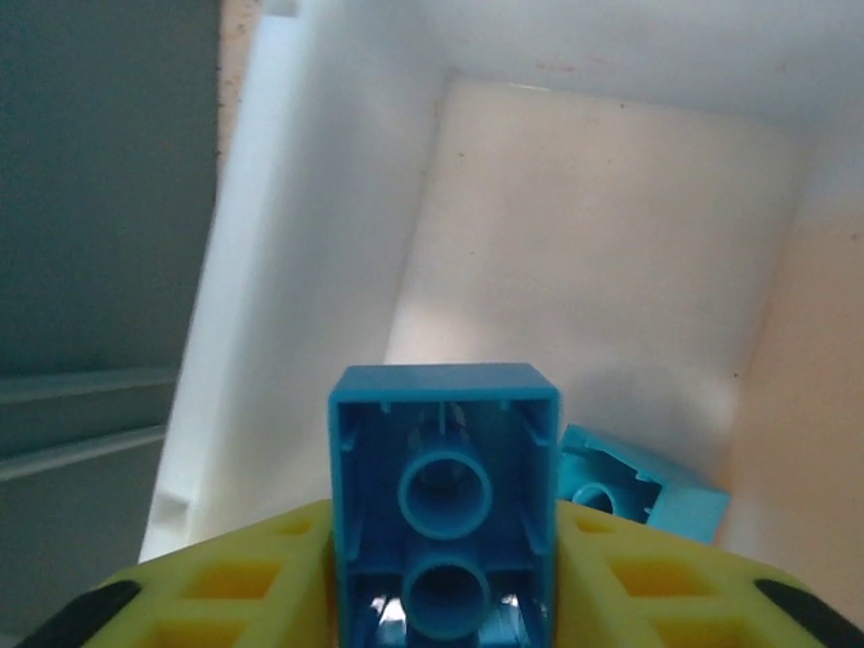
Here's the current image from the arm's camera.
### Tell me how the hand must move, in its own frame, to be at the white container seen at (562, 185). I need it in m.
right: 0.035 metres, up: 0.042 metres and forward: 0.085 metres

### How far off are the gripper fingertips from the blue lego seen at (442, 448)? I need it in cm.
2.9 centimetres

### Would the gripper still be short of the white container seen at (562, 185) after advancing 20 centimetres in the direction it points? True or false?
false

